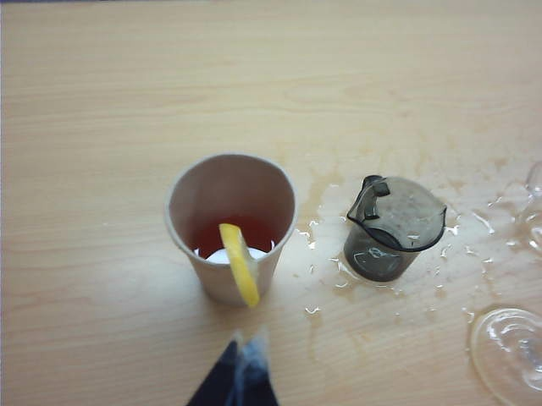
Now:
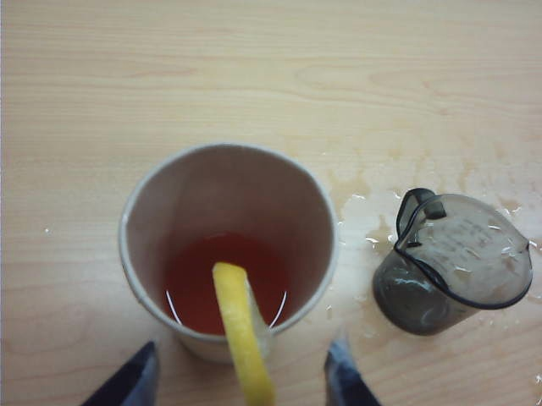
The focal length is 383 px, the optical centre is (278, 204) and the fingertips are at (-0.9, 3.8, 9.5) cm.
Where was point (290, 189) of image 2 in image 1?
[270, 180]
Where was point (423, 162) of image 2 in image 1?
[387, 156]
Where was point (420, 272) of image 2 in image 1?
[365, 232]
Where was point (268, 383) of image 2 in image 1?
[252, 281]
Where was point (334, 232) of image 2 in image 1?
[295, 204]
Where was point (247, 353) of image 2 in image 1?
[239, 265]
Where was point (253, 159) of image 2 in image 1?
[245, 163]
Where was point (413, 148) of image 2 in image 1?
[379, 145]
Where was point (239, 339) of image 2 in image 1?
[234, 258]
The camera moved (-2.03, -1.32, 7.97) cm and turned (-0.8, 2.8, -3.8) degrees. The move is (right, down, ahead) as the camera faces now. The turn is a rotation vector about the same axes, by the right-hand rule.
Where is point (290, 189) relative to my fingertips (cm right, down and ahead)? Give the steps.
Match in image 1: (270, 180)
Lens distortion: small
With the camera's turn undone = (270, 180) rotated by (0.8, -2.8, 3.8) degrees = (253, 173)
Disparity in x = 253 - 290 = -37 px
Pixels from centre = 253 - 278 = -25 px
Depth = (focal length · move right - pixels from centre · move ahead) / disparity = (383 · (-2.03) - (-25) · 7.97) / (-37) = (-777.49 - (-199.25)) / (-37) = -578.24 / (-37) = 15.6 cm
Right of the camera = (x - centre x) · depth / focal length = (290 - 278) · 15.6 / 383 = 0.5 cm
Down from the camera = (y - centre y) · depth / focal length = (189 - 204) · 15.6 / 383 = -0.6 cm
From the fingertips = (right, down, depth) - fingertips = (0.5, -0.6, 15.6) - (-0.9, 3.8, 9.5) = (1.4, -4.4, 6.1) cm
Would the fingertips close on that exact spot? no
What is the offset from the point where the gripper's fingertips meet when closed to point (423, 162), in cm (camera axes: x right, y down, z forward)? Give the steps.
Match in image 1: (387, 156)
Lens distortion: small
With the camera's turn undone = (387, 156) rotated by (0.8, -2.8, 3.8) degrees = (370, 158)
Disparity in x = 370 - 423 = -53 px
Pixels from centre = 370 - 278 = 92 px
Depth = (focal length · move right - pixels from centre · move ahead) / disparity = (383 · (-2.03) - 92 · 7.97) / (-53) = (-777.49 - 733.24) / (-53) = -1510.73 / (-53) = 28.5 cm
Right of the camera = (x - centre x) · depth / focal length = (423 - 278) · 28.5 / 383 = 10.8 cm
Down from the camera = (y - centre y) · depth / focal length = (162 - 204) · 28.5 / 383 = -3.1 cm
From the fingertips = (right, down, depth) - fingertips = (10.8, -3.1, 28.5) - (-0.9, 3.8, 9.5) = (11.7, -6.9, 19.0) cm
Would the fingertips close on that exact spot? no
